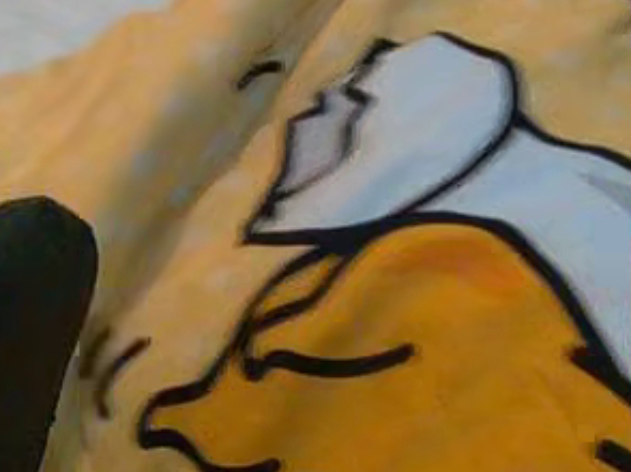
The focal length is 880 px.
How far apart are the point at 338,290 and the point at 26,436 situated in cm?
20.1

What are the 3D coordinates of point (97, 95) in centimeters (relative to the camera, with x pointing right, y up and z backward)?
(-8.7, 5.6, -34.8)

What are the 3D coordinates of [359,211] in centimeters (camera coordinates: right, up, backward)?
(1.4, 0.8, -29.6)

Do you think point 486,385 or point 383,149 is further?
point 383,149

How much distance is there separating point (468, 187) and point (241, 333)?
8.8 centimetres

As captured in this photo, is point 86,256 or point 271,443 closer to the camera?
point 86,256

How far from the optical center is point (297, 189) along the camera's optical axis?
12.45 inches

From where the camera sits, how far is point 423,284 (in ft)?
0.897

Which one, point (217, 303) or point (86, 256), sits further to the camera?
point (217, 303)

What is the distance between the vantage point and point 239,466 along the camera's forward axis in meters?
0.282

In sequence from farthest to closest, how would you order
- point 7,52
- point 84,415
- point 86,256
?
1. point 7,52
2. point 84,415
3. point 86,256

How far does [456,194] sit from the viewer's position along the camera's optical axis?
287 millimetres

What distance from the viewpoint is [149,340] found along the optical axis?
0.298 meters

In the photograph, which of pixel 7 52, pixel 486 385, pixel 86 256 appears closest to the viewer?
pixel 86 256

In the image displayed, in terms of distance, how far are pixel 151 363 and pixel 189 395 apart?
0.017 m

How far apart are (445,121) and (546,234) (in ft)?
0.210

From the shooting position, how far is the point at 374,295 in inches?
10.95

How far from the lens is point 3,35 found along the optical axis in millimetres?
471

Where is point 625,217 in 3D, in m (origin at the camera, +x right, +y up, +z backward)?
(0.093, 0.006, -0.268)

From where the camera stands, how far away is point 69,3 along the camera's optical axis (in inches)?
19.27

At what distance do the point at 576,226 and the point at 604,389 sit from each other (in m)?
0.053

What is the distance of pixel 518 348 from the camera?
0.254 meters

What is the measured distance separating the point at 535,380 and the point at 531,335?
1.3cm
